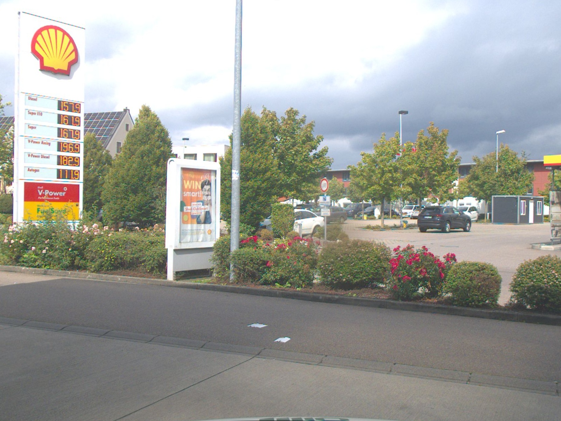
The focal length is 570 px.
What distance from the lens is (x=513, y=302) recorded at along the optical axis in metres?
8.90

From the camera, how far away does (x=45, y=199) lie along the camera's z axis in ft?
55.8

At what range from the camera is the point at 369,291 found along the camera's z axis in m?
10.3

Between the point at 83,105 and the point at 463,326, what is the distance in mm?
14191

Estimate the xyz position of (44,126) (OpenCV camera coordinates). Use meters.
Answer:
(-7.13, -2.40, 17.00)

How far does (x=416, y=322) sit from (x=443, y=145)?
1424 inches

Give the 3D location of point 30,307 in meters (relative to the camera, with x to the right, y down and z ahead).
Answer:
(-4.10, 1.51, 9.24)

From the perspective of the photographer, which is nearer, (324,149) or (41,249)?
(41,249)

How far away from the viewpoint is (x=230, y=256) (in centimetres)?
1179

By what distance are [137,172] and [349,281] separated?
23.5 m

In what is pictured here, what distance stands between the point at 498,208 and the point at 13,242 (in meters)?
44.6

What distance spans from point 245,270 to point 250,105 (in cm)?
1676

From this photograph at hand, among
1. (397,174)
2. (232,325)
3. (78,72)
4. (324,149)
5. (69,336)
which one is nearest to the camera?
(69,336)

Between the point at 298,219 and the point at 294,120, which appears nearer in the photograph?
the point at 298,219

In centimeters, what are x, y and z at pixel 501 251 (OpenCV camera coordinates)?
(853, 150, 2195)

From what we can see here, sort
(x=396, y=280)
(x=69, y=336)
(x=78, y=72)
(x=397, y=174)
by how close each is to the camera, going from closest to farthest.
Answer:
(x=69, y=336) < (x=396, y=280) < (x=78, y=72) < (x=397, y=174)

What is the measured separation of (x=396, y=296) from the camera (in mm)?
9725

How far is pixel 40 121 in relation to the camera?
1691 cm

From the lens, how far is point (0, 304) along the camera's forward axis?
31.1ft

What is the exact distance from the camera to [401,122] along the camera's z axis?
41816 mm

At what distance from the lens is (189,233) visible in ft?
43.4

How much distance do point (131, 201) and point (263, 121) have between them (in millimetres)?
9529

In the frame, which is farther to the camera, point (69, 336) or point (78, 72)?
point (78, 72)
